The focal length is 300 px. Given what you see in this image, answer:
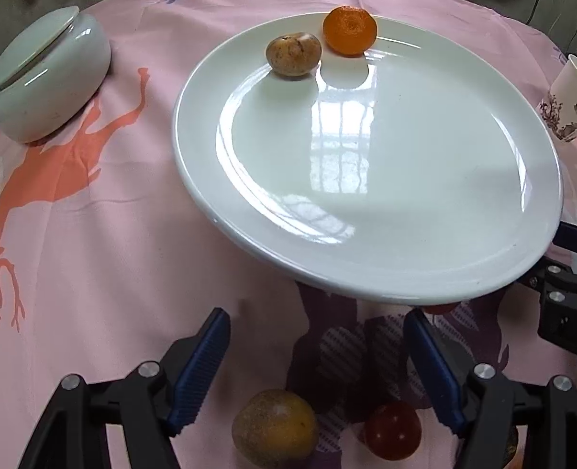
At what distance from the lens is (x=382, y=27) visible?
0.203m

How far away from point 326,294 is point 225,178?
0.266 ft

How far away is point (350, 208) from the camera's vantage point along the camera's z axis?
0.157 m

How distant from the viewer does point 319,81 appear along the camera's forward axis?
0.194 metres

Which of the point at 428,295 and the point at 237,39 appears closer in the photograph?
the point at 428,295

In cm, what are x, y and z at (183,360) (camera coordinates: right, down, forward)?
(-3.4, 3.9, 8.3)

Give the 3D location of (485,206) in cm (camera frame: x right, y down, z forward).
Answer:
(11.8, -1.7, 14.9)

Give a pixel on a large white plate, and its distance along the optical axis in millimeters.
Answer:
(411, 198), 158 millimeters

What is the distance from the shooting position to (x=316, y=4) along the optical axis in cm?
24.1

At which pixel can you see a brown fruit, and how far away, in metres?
(293, 54), 0.176 metres

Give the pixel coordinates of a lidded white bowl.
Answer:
(47, 79)

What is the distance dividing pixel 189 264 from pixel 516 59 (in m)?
0.419

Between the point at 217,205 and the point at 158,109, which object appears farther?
the point at 158,109

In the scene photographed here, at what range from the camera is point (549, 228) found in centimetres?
11.1

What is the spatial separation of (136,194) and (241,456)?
162 mm

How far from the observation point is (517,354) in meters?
0.134

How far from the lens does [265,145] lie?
0.562ft

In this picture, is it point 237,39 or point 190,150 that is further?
point 237,39

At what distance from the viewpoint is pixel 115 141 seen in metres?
0.181

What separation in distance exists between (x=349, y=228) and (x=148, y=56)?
0.236 metres
